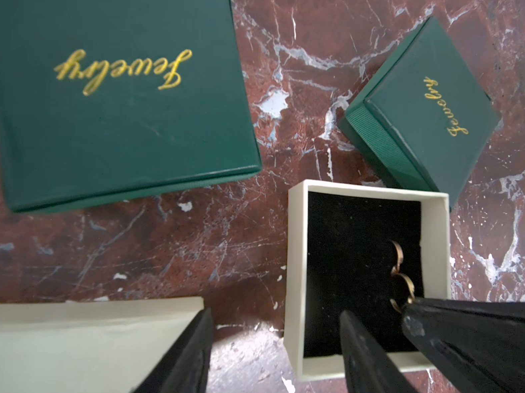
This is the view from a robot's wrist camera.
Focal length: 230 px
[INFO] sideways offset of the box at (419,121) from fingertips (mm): right: 82
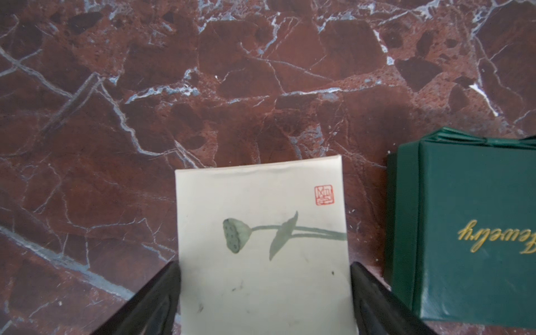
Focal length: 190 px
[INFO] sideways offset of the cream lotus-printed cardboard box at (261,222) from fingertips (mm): left: 3
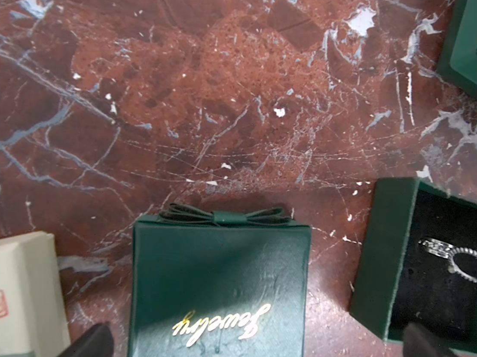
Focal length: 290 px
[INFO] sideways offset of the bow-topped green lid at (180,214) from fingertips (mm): left: 37
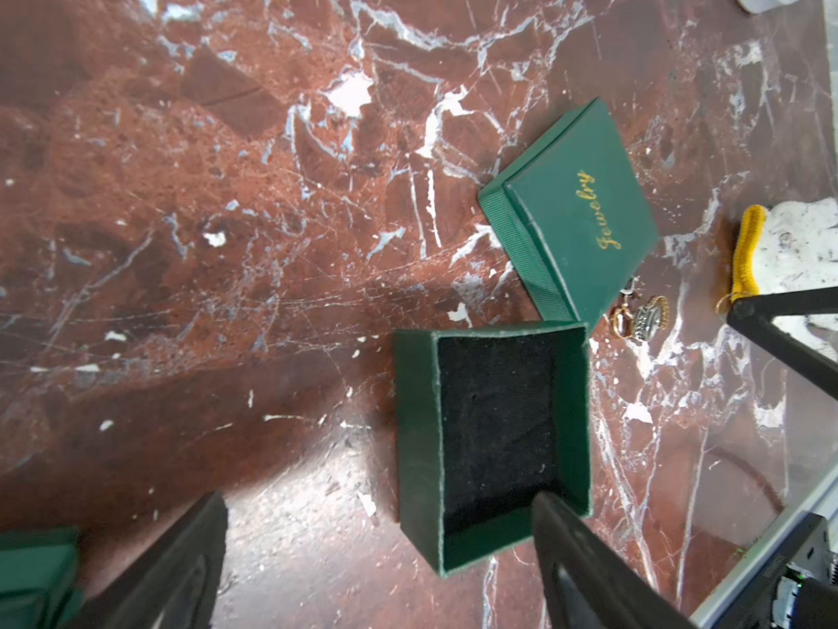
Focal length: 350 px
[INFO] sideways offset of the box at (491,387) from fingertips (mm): right: 47
